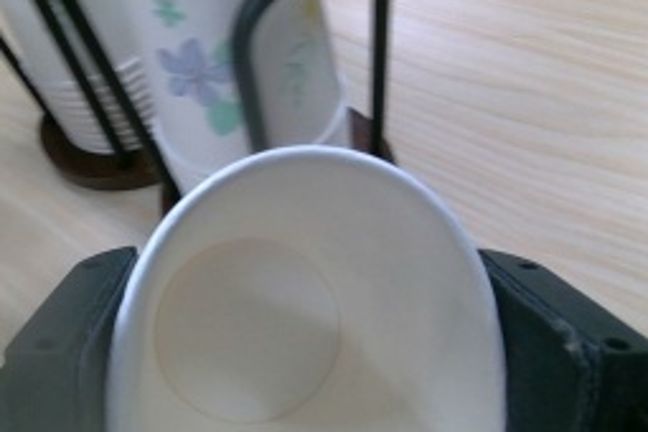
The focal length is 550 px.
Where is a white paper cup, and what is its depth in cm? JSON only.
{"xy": [308, 367], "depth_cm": 12.2}
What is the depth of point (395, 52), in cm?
29.5
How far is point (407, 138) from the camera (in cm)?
26.1
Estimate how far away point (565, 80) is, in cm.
26.2
